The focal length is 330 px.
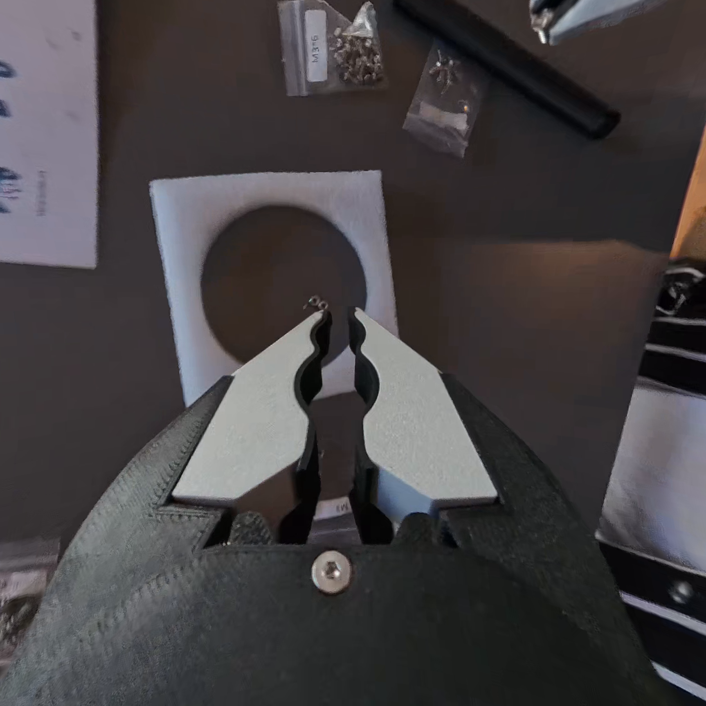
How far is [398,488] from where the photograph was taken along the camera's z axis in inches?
2.69

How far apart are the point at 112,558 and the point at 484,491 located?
68 mm

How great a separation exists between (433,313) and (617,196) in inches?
6.04

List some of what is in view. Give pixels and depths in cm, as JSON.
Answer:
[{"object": "black cylinder", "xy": [502, 56], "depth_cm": 18.6}, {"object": "white foam square", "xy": [272, 196], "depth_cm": 16.6}]

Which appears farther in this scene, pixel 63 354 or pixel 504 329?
pixel 504 329

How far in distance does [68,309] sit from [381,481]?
18.0cm

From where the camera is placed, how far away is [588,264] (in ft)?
0.735

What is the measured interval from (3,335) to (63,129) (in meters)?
0.104

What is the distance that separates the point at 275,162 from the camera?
17.5cm

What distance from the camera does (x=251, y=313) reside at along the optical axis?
17.9 centimetres

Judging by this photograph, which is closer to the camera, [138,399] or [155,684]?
[155,684]

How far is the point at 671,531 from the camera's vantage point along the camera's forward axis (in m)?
0.250

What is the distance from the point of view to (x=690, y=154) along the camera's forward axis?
0.235m

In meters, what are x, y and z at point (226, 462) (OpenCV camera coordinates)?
(-0.028, 0.023, 0.071)

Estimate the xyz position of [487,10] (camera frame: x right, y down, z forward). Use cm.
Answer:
(8.0, -20.7, 19.4)

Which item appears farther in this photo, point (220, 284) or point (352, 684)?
point (220, 284)

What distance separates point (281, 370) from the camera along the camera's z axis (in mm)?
97

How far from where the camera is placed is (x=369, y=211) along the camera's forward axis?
0.576ft
